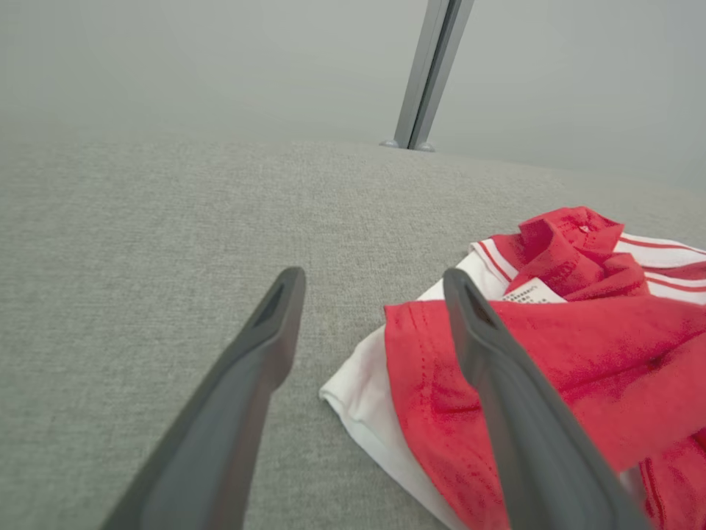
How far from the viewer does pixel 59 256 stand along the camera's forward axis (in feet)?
0.571

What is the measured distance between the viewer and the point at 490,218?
252 millimetres

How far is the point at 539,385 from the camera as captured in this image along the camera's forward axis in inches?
2.55

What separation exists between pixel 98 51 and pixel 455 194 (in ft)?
1.770

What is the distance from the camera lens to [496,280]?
19.5 centimetres

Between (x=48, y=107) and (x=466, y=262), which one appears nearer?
(x=466, y=262)

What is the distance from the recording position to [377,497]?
12.2cm

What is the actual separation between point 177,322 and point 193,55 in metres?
0.497

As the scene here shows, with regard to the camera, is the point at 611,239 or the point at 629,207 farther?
the point at 629,207

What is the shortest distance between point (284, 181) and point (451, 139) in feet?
1.580

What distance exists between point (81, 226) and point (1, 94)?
0.553 meters

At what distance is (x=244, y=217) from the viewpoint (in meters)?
0.214

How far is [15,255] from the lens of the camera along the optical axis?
0.562 ft

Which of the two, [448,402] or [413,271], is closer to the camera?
[448,402]

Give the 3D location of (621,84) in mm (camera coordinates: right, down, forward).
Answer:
(471, -318, 570)

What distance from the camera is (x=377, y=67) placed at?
53.4 centimetres

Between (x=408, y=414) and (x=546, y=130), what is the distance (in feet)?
2.213

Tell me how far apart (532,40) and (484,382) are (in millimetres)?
639

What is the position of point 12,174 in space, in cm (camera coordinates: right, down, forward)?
(-20.1, -5.3, 21.7)

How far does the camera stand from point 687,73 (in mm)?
554

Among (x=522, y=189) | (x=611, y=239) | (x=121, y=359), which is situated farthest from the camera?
(x=522, y=189)

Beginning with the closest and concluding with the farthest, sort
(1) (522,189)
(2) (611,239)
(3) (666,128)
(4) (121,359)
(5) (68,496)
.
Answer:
(5) (68,496) → (4) (121,359) → (2) (611,239) → (1) (522,189) → (3) (666,128)

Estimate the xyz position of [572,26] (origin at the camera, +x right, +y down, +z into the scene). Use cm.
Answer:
(34.0, -37.2, 50.8)
